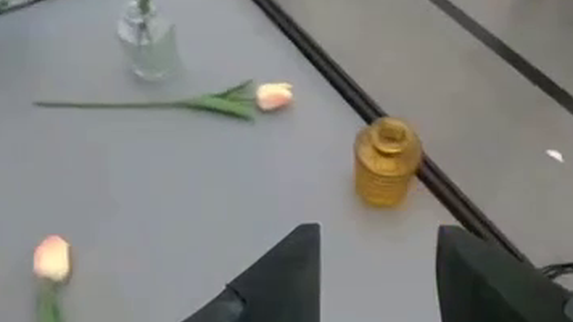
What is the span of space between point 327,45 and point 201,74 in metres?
1.34

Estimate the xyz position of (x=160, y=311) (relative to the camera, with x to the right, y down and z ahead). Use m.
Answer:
(-0.122, 0.147, 0.524)

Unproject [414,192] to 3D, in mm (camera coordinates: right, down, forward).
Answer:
(149, 36, 597)

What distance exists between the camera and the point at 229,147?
644 millimetres

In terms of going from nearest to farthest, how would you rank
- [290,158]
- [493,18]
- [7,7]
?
[290,158] → [7,7] → [493,18]

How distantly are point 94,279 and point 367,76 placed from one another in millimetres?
1494

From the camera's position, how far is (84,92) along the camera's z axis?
2.312 ft

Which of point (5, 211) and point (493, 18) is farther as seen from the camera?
point (493, 18)

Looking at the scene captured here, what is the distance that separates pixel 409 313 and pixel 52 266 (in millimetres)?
358

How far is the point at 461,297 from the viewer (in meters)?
0.09

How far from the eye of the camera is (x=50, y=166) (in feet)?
2.09

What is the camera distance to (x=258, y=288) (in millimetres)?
74

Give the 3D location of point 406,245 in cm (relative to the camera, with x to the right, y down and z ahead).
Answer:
(13.0, 9.1, 55.5)

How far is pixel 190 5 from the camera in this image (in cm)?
80.2

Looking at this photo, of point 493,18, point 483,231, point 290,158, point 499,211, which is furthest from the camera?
point 493,18

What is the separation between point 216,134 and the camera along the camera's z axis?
658 millimetres

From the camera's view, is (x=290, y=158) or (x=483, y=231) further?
(x=290, y=158)

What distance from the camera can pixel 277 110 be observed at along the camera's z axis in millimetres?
677

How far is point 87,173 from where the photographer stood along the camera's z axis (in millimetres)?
631

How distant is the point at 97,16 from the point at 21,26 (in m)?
0.10

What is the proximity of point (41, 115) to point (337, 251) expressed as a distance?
1.364ft

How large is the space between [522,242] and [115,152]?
1.25m

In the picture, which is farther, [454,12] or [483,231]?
[454,12]
